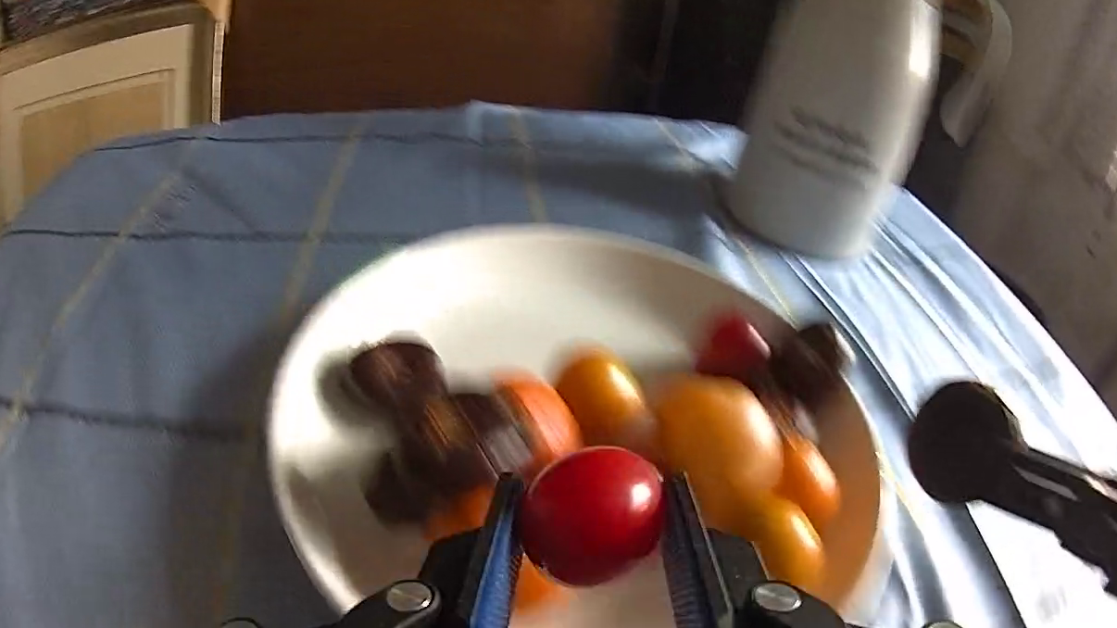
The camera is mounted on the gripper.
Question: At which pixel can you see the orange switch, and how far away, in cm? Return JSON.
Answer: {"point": null, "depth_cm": null}

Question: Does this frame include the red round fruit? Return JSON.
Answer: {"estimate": true}

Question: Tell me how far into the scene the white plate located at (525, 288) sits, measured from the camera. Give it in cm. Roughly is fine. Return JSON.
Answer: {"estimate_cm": 30}

